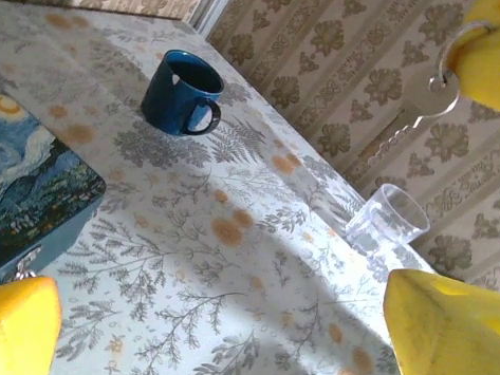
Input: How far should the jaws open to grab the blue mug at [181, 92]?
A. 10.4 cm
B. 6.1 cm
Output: A
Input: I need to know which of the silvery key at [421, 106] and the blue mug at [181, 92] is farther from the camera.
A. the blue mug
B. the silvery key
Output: A
